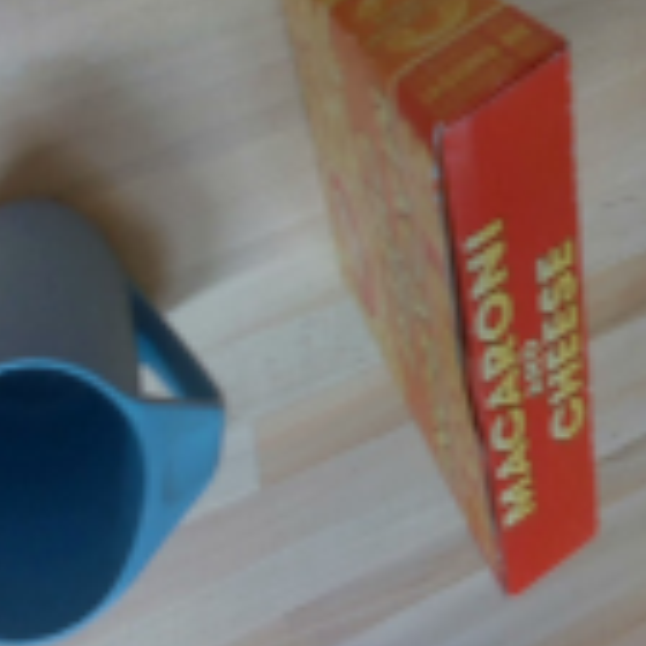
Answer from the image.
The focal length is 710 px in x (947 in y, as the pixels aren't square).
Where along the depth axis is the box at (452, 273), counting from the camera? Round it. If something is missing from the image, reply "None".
18 cm.

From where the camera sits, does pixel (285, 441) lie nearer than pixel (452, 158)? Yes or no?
No.

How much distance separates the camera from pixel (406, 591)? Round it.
44 cm.

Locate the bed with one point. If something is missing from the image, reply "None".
None

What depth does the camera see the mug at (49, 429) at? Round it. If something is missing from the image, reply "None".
28 cm.

